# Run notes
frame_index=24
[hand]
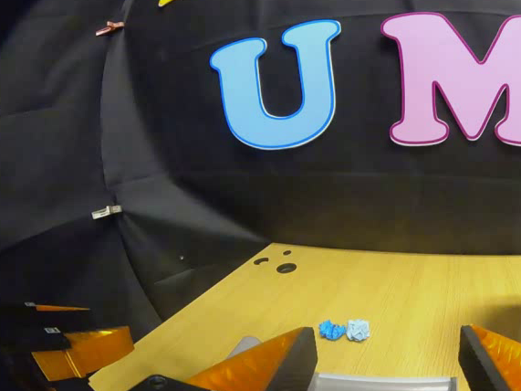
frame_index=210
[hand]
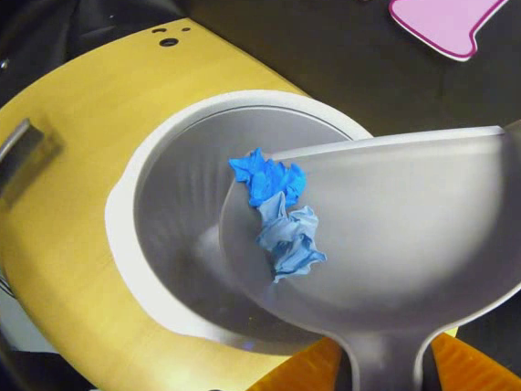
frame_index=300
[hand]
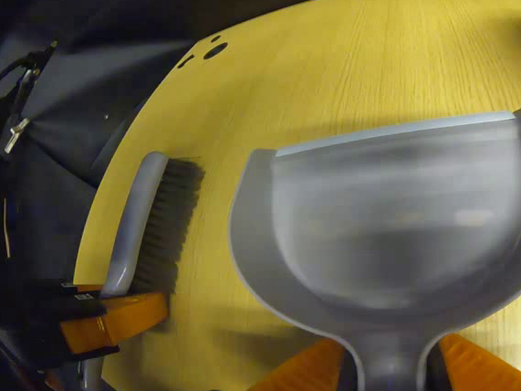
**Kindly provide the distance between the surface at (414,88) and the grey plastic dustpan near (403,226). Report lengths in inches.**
The distance is about 5.8 inches.

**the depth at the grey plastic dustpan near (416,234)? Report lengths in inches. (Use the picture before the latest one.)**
It's roughly 5.6 inches from the lens.

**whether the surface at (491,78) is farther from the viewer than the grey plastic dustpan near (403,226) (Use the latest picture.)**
Yes.

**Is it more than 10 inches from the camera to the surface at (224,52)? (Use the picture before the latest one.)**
Yes.

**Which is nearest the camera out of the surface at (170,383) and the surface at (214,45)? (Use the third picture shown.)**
The surface at (170,383), it seems.

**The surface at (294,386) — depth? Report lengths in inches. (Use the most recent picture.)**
Somewhere near 3.3 inches.

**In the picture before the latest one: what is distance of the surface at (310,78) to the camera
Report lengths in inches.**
22.4 inches or so.

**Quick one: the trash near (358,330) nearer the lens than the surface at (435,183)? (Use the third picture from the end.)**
Yes.

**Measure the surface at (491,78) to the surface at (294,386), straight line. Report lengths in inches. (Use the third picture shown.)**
That's roughly 11.1 inches.

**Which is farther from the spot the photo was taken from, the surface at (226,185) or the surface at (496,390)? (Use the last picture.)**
The farther one is the surface at (226,185).

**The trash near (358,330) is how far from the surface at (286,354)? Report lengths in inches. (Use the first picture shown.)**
My estimate is 14.3 inches.

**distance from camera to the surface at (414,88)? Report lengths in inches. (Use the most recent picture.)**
Depth: 8.3 inches.

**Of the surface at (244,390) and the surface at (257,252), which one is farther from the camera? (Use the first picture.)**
The surface at (257,252), by depth.

